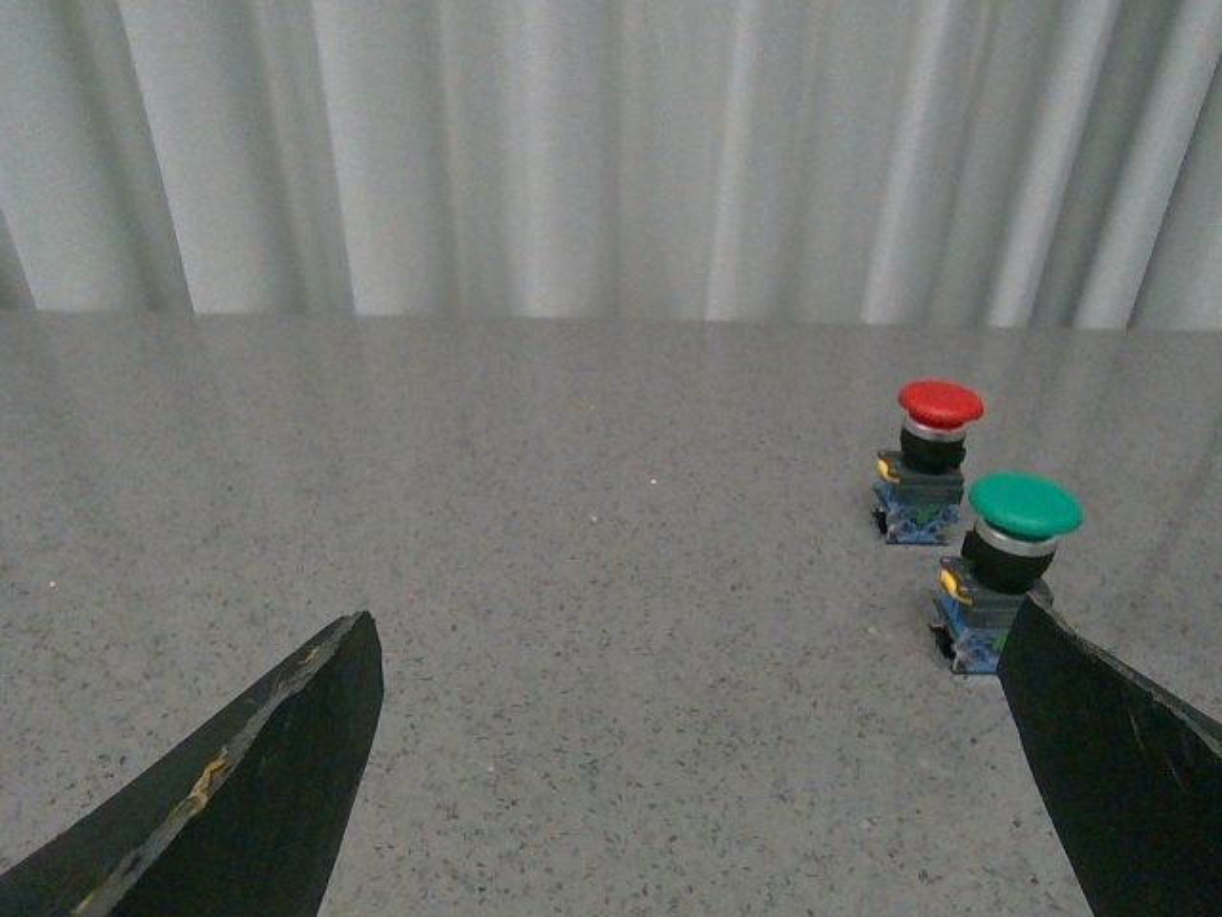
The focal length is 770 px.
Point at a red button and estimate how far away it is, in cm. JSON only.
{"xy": [944, 405], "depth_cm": 35.0}
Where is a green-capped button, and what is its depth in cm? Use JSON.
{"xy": [1028, 507], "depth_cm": 27.6}
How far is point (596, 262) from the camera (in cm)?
67.0
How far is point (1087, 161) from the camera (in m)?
0.63
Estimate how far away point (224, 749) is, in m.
0.07
